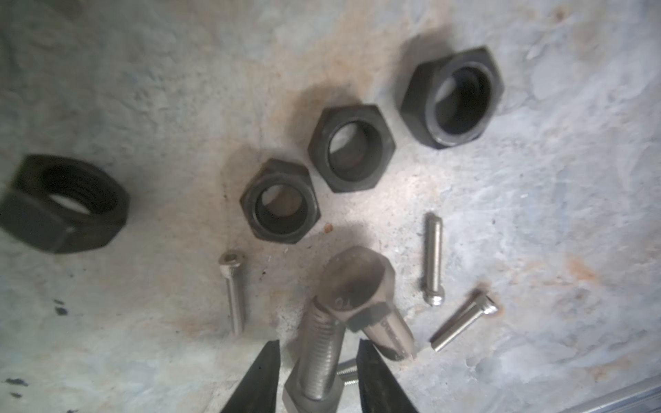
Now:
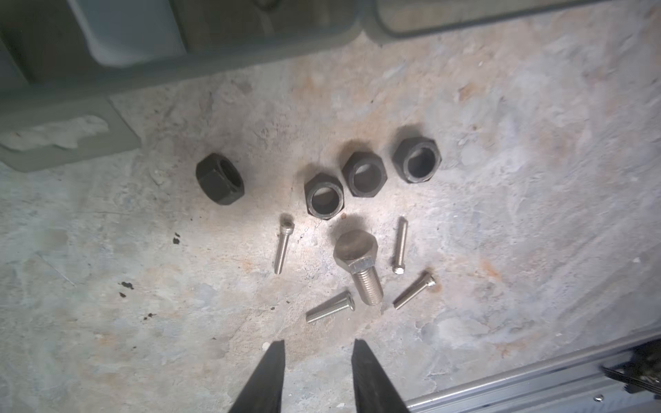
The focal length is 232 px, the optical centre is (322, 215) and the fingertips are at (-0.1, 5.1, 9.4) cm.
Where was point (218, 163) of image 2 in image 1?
[33, 182]
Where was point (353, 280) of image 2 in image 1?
[360, 332]
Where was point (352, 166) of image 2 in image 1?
[321, 136]
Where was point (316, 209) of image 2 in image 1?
[271, 229]
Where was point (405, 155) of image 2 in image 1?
[425, 95]
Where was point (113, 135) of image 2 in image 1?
out of view
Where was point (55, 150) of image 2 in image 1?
out of view
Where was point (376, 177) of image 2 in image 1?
[373, 150]
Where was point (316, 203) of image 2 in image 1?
[272, 216]
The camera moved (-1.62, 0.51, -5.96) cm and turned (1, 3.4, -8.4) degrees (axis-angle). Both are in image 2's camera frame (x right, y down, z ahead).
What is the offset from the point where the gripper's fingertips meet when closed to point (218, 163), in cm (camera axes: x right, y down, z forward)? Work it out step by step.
In image 1: (33, 182)
Lens distortion: small
Without the rotation = (33, 182) rotated by (-1, -3.4, 8.4) degrees = (5, 138)
Shift in x = 5 − 218 = -213 px
Pixels from centre = 5 − 322 = -317 px
Depth = (focal length × move right − pixels from centre × move ahead) / shift = (232 × (-1.62) − (-317) × (-5.96)) / (-213) = (-375.84 − 1889.32) / (-213) = -2265.16 / (-213) = 10.6 cm
Right of the camera ≈ -4.8 cm
Down from the camera ≈ -2.2 cm
Offset = (right, down, depth) − fingertips = (-4.8, -2.2, 10.6) − (-0.1, 5.1, 9.4) = (-4.7, -7.3, 1.2) cm
Would the fingertips close on that exact spot? no
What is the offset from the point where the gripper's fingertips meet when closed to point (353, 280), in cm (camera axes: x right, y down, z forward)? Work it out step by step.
In image 1: (360, 332)
Lens distortion: small
Without the rotation = (360, 332) rotated by (-1, -3.4, 8.4) degrees = (329, 340)
Shift in y = 340 − 280 = 60 px
Pixels from centre = 340 − 215 = 125 px
Depth = (focal length × move down − pixels from centre × move ahead) / shift = (232 × 0.51 − 125 × (-5.96)) / 60 = (118.32 − (-745)) / 60 = 863.32 / 60 = 14.4 cm
Right of the camera ≈ 1.9 cm
Down from the camera ≈ 3.7 cm
Offset = (right, down, depth) − fingertips = (1.9, 3.7, 14.4) − (-0.1, 5.1, 9.4) = (2.0, -1.4, 5.0) cm
Would the fingertips close on that exact spot? no
